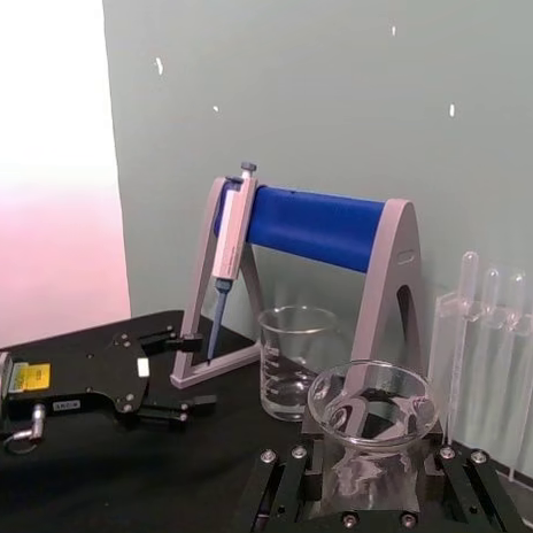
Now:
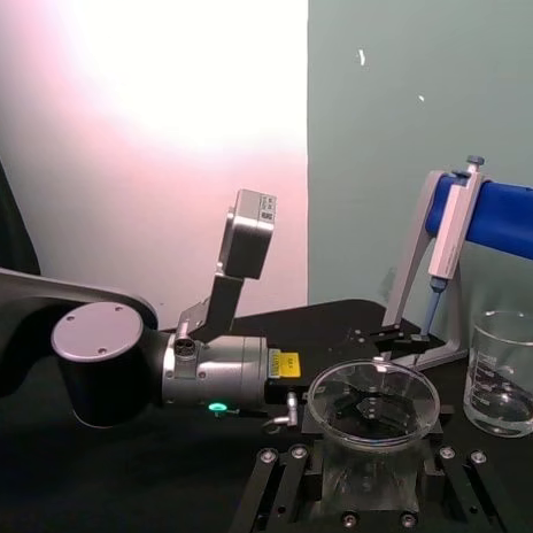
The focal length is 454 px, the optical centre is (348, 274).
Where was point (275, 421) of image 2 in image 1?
[15, 436]
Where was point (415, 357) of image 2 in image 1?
[219, 360]
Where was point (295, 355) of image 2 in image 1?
[46, 366]
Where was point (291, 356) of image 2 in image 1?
[40, 368]
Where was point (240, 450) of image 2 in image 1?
[6, 481]
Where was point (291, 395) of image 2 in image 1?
[38, 408]
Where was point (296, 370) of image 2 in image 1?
[45, 381]
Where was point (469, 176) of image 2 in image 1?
[242, 181]
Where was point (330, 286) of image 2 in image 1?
[151, 300]
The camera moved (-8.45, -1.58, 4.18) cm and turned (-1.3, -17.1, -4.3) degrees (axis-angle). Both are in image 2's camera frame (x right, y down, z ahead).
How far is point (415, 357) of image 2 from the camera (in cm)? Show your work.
Same point in image 1: (219, 360)
Lens distortion: small
Without the rotation = (219, 360) rotated by (1.3, 17.1, 4.3) degrees = (353, 342)
Shift in x = 353 − 415 = -62 px
Pixels from centre = 353 − 348 = 5 px
Depth = (focal length × move right − pixels from centre × move ahead) / shift = (454 × (-8.45) − 5 × 4.18) / (-62) = (-3836.3 − 20.9) / (-62) = -3857.2 / (-62) = 62.2 cm
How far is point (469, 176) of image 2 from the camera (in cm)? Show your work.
Same point in image 1: (242, 181)
Lens distortion: small
Without the rotation = (242, 181) rotated by (1.3, 17.1, 4.3) degrees = (387, 170)
Shift in x = 387 − 469 = -82 px
Pixels from centre = 387 − 348 = 39 px
Depth = (focal length × move right − pixels from centre × move ahead) / shift = (454 × (-8.45) − 39 × 4.18) / (-82) = (-3836.3 − 163.02) / (-82) = -3999.32 / (-82) = 48.8 cm
